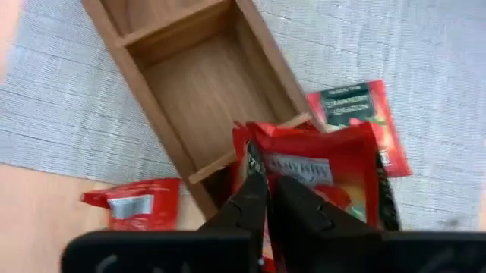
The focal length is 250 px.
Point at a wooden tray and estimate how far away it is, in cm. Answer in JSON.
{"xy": [193, 48], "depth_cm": 16.5}
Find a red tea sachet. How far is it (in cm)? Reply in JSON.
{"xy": [346, 106], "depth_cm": 18.5}
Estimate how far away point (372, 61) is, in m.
0.193
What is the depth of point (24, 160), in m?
0.155
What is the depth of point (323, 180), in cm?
10.1
